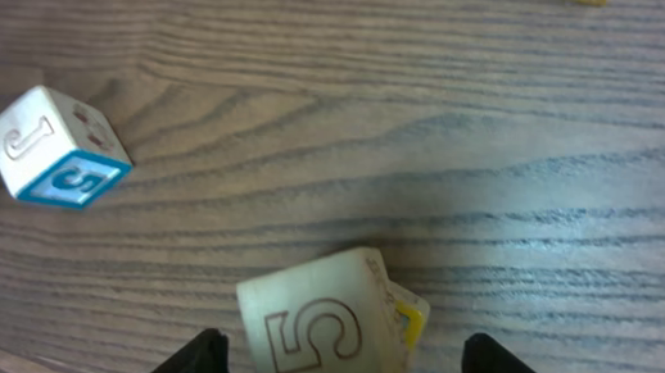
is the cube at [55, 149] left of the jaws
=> Yes.
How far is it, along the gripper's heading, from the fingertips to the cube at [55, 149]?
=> 2.5 in.
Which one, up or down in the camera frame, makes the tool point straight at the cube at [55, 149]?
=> Up.
